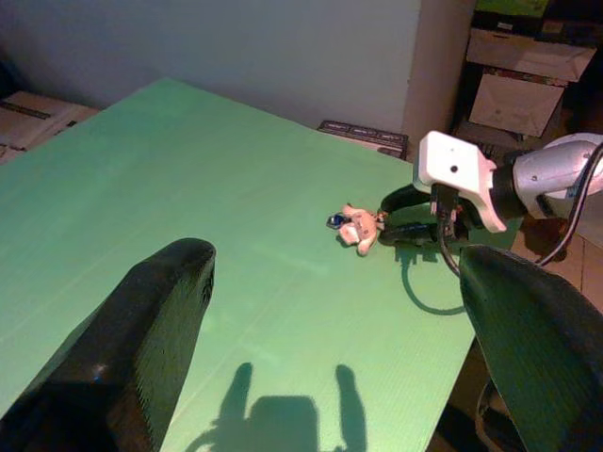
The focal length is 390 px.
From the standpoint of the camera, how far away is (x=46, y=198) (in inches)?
18.46

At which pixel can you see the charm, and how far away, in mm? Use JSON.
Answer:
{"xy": [357, 226], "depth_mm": 389}

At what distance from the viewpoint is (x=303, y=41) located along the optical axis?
0.486 meters

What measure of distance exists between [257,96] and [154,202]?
0.791ft

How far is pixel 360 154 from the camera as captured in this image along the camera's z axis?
49.6 centimetres

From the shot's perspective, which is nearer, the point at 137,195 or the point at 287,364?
the point at 287,364

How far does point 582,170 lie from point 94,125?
1.962 ft

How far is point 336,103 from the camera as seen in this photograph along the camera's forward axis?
1.749ft

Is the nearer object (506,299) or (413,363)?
(506,299)

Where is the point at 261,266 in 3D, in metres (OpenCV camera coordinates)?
(-0.042, 0.039, 0.391)

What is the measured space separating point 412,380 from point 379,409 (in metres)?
0.036

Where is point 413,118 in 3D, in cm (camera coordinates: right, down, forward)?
(15.7, -15.6, 54.5)

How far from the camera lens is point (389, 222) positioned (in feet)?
1.315

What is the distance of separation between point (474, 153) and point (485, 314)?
9.42 inches

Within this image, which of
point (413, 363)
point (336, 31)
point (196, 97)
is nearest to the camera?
point (413, 363)

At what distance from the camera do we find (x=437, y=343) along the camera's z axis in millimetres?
332

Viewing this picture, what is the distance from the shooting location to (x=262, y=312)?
1.172 ft

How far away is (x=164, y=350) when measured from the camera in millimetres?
71
